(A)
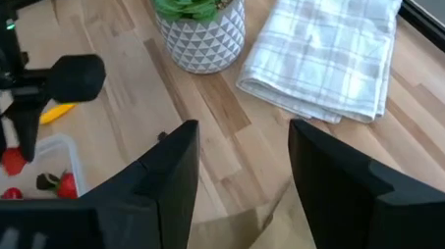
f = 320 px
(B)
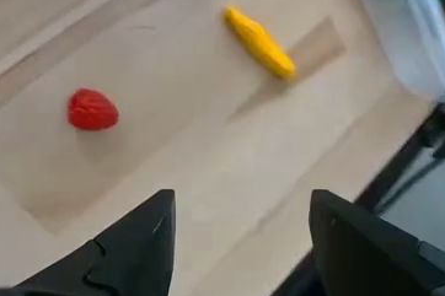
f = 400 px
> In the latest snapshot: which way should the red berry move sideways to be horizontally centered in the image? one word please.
right
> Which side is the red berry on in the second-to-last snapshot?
left
